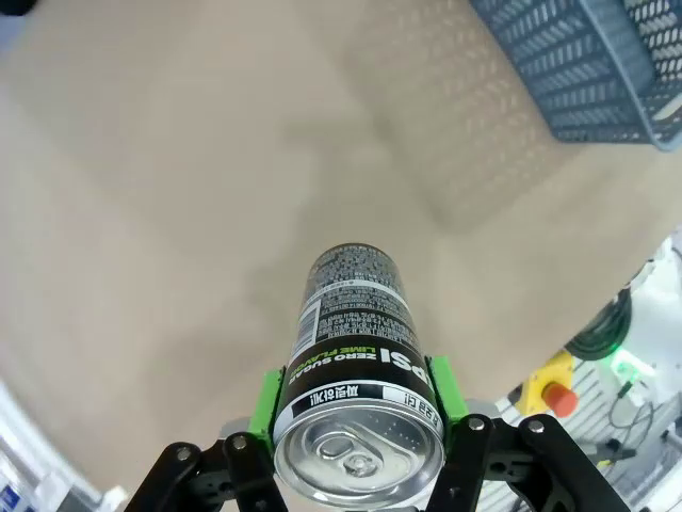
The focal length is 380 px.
Q1. What's the camera's distance to pixel <192, 63>? Round it. Don't use digits.
A1. Twenty-six centimetres

Q2. Please compare pixel <249, 245> and pixel <565, 292> and say which is nearer to the camera.
A2. Pixel <249, 245>

Q3. Please report the distance between the lens and pixel <666, 136>. Round it. Don't use digits.
A3. Nineteen centimetres

Q4. What is the true 3D distance from pixel <666, 136> to pixel <99, 334>? Round it. Don't use digits.
A4. Forty-eight centimetres

Q5. Distance from pixel <192, 63> to pixel <249, 245>? Round it. Don't use digits.
A5. Sixteen centimetres

Q6. For this image, determine the depth of pixel <99, 334>. Round it. Don't use digits.
A6. Twenty-nine centimetres

